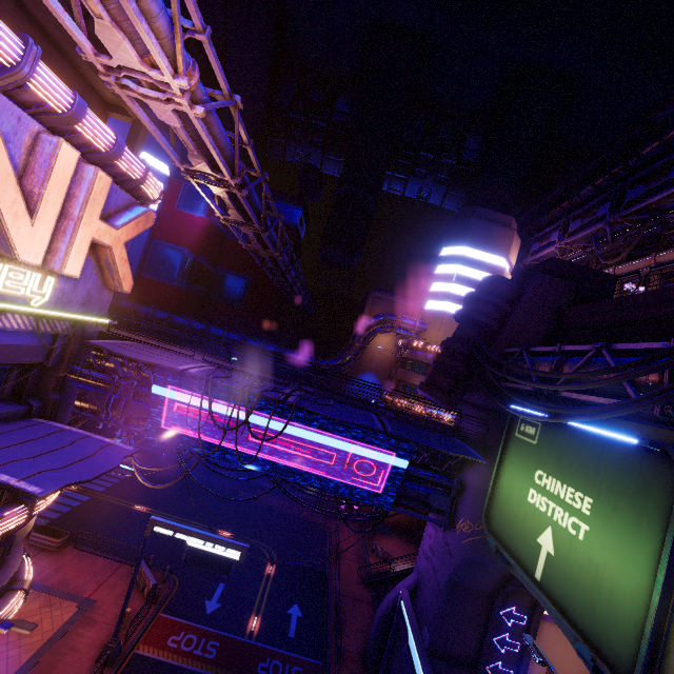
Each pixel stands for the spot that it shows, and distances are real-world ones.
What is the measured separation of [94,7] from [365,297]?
44.7m

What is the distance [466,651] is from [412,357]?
2904cm

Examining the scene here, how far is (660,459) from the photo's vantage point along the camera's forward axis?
27.2 feet

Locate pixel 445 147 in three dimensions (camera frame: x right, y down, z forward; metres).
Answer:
(21.33, -36.99, 65.94)

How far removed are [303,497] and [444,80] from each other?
72.5 metres

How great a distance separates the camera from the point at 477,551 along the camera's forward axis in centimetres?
1584

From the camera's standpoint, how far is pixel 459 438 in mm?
17641

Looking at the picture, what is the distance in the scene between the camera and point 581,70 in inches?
2058

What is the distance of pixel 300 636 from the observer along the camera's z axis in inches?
868

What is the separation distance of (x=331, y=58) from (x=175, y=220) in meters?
45.1

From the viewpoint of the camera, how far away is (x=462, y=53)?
54.9 meters

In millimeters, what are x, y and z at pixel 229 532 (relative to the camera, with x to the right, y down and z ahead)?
(-9875, 17871, 30828)

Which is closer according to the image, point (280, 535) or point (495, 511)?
point (495, 511)

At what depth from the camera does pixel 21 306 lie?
29.9 feet

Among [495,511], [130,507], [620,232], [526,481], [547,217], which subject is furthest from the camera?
[547,217]

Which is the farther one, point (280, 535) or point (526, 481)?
point (280, 535)

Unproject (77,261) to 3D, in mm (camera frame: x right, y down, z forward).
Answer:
(-7944, -2304, 10312)

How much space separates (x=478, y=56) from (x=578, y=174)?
102ft

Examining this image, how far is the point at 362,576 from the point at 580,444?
26.6 m

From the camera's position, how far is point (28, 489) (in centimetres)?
830

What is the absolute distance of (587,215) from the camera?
39844mm

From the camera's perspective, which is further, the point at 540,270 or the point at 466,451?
the point at 540,270

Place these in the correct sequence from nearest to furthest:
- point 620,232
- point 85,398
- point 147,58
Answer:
1. point 147,58
2. point 85,398
3. point 620,232
